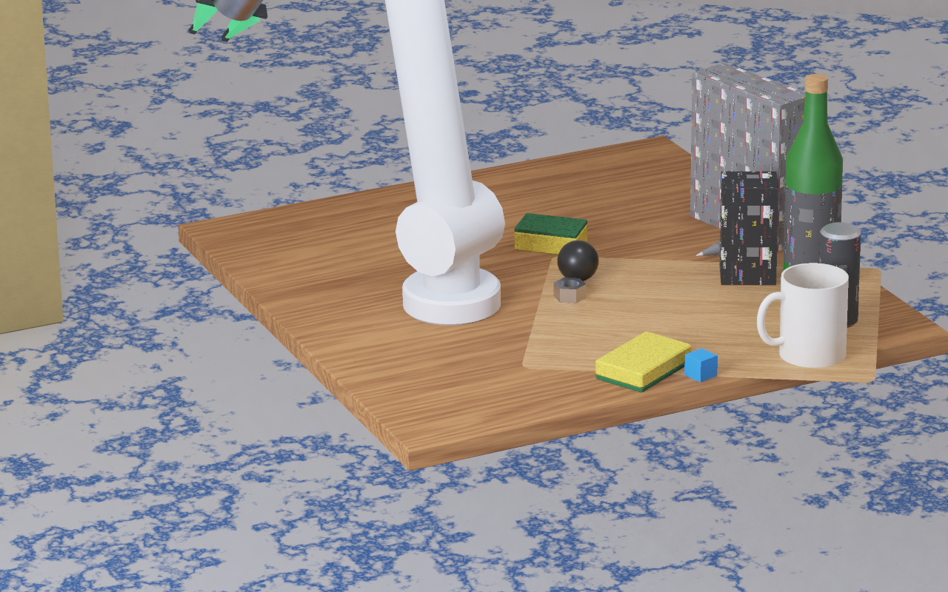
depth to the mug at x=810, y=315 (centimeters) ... 444
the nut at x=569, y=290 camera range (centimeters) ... 466
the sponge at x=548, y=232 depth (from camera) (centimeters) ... 480
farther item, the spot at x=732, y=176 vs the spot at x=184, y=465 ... spot at x=184, y=465
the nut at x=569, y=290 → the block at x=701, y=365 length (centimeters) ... 30
